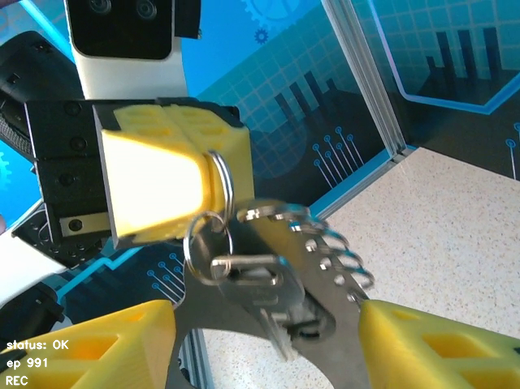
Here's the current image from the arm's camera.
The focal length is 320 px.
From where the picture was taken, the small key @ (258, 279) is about 0.088m away.
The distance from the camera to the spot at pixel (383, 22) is 0.631m.
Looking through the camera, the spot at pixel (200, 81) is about 0.675m away.
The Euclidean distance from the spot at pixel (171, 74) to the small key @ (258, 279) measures 0.114m.
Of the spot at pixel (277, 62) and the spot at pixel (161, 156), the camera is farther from the spot at pixel (277, 62).
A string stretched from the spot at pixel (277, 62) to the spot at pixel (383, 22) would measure 0.226m.
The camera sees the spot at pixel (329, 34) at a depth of 0.716m.
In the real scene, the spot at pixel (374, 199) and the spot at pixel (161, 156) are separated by 0.730m, point to point.
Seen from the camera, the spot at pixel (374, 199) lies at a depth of 0.756m.
